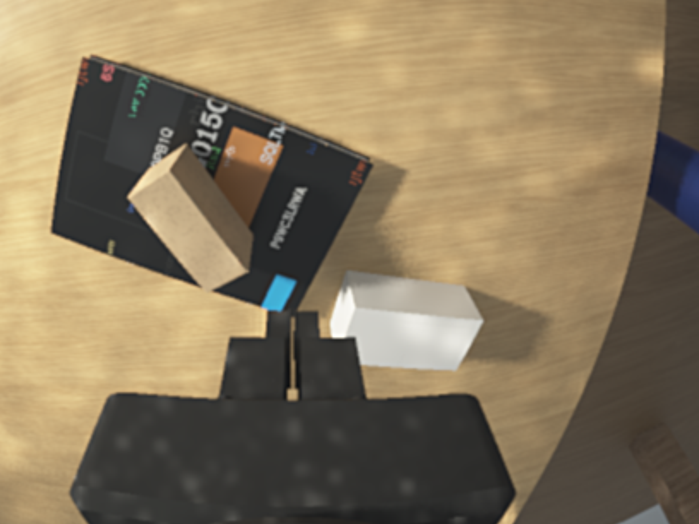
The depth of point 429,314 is 13 inches.
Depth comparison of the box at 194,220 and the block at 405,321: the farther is the block.
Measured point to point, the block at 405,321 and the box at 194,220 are 7 inches apart.
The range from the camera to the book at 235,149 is 11 inches.
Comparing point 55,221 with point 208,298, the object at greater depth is point 208,298.
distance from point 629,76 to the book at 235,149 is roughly 13 inches
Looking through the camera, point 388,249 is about 13 inches away.
